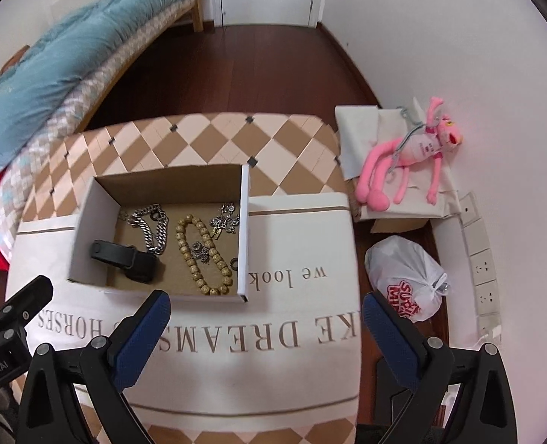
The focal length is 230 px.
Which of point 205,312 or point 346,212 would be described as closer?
point 205,312

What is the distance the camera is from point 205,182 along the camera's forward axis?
23.4cm

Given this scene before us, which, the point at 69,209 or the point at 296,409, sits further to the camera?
the point at 69,209

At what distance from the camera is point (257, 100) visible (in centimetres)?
103.1

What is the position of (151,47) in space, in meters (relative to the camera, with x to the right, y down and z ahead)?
(-1.022, -1.499, 1.352)

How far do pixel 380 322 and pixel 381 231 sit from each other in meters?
0.647

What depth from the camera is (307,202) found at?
28.1cm

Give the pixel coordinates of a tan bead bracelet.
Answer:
(202, 256)

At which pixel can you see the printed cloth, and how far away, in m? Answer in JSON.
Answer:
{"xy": [290, 365], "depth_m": 0.204}

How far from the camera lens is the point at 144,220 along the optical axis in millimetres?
252

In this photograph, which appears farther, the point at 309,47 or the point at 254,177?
the point at 309,47

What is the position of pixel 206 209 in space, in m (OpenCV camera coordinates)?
(-0.079, -0.015, 0.267)

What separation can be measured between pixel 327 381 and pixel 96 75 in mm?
881

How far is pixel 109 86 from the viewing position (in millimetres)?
512

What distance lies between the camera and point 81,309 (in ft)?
0.665

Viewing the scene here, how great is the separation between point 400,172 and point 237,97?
83.8 cm

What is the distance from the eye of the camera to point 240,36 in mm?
1408

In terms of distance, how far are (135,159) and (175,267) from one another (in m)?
0.185

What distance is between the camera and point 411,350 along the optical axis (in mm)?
63
